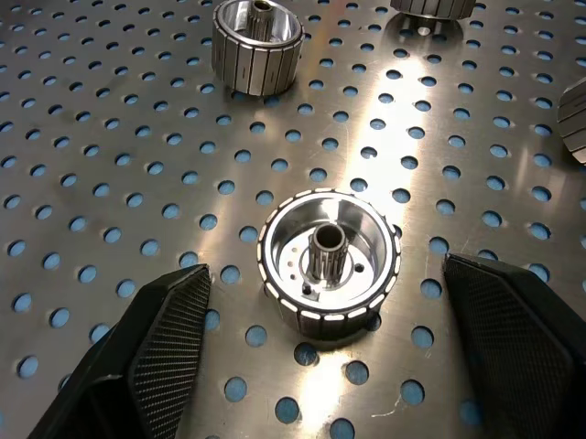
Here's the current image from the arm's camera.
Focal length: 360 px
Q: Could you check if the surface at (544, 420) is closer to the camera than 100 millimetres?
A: Yes
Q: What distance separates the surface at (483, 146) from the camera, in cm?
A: 13.8 centimetres, roughly.
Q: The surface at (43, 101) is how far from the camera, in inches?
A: About 6.1 inches.
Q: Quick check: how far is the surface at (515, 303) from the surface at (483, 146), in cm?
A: My estimate is 8.5 centimetres.
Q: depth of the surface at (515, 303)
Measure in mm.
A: 71 millimetres, roughly.
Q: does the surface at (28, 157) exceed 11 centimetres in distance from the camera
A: Yes
